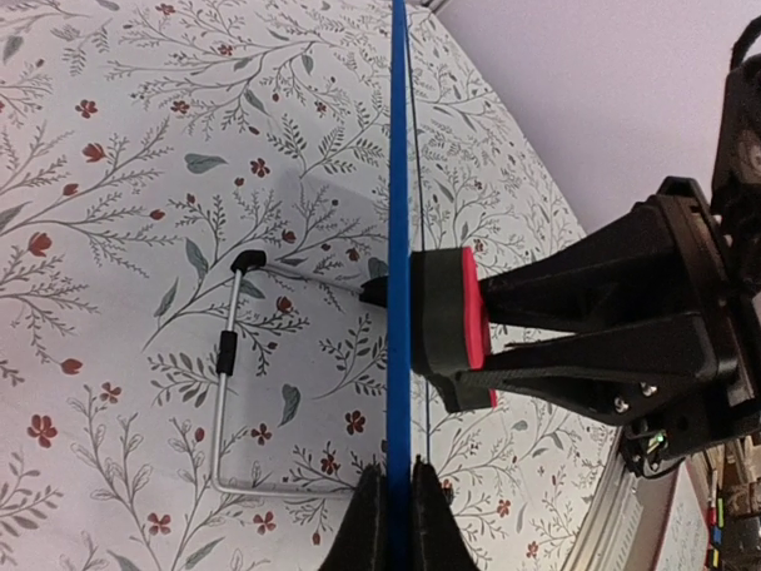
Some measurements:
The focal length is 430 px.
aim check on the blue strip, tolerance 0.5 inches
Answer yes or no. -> No.
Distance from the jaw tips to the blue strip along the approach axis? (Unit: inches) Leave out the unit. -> 1.1
